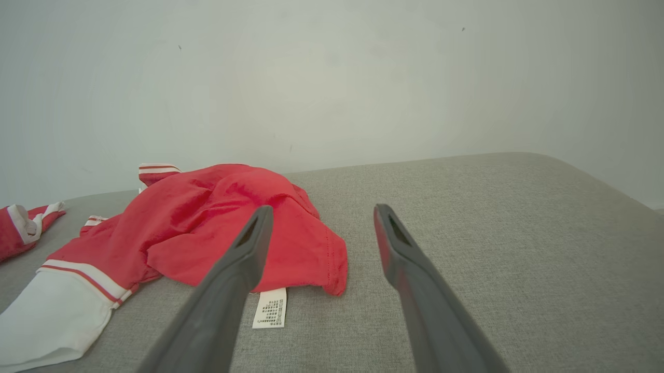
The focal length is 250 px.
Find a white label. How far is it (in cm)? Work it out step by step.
Pixel: (271, 311)
Edges: (269, 291), (269, 327)
Size in pixels = 327 - 291 = 36 px
Physical size ~ 3.1 cm
Distance from the camera = focal length * physical size / size in pixels = 250 * 3.1 / 36 = 21.5 cm
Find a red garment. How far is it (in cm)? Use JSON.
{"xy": [169, 237], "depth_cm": 28.4}
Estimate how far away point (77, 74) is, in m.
0.556
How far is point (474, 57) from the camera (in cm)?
50.0
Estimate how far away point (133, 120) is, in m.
0.601
